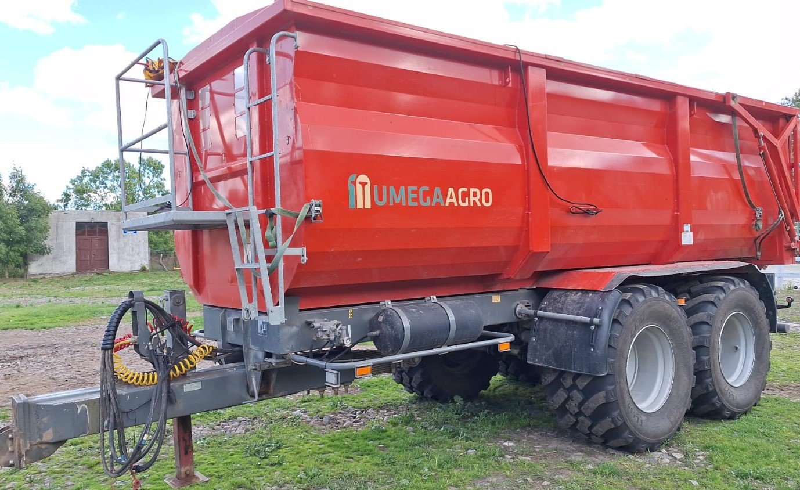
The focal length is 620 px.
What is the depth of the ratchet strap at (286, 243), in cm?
342.0
